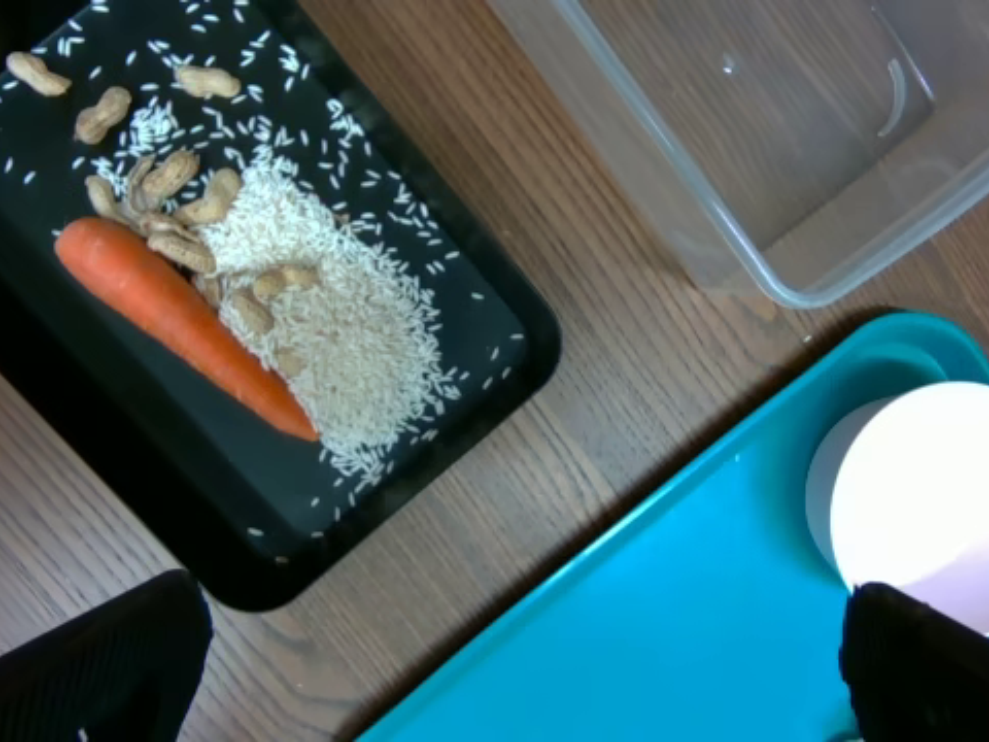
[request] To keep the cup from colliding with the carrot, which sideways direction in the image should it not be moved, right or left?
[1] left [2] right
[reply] 1
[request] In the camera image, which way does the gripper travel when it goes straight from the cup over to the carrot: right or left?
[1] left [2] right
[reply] 1
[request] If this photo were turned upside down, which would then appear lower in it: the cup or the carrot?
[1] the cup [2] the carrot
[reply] 2
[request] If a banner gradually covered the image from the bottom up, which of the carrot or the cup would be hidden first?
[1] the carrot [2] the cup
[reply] 2
